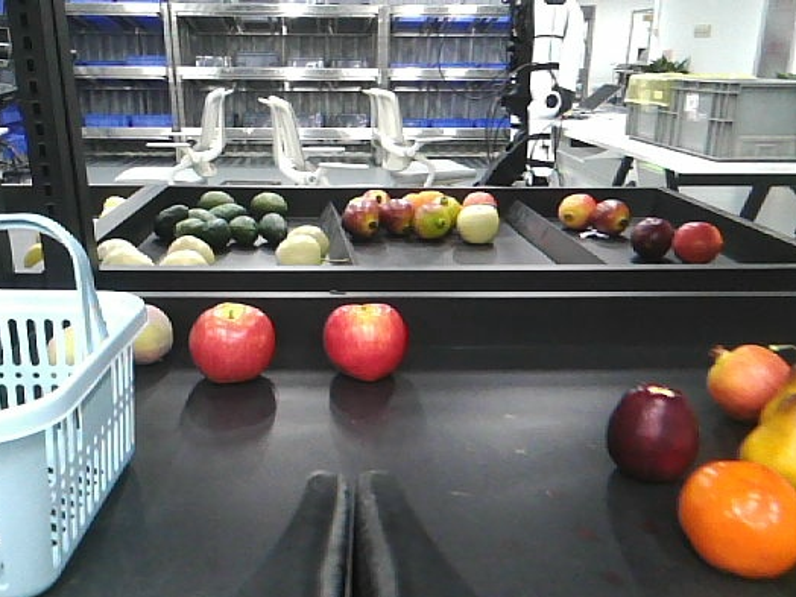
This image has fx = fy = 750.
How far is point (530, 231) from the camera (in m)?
1.53
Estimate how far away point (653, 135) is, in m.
2.49
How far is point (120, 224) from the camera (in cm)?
134.3
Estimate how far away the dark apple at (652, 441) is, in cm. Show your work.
Physical span ≈ 8.2 cm
Opposite edges: (652, 385), (652, 480)
Apparent span = 480 − 385 = 95 px
Depth = focal length × physical span ÷ apparent span = 750 × 8.2 ÷ 95 = 64.7 cm
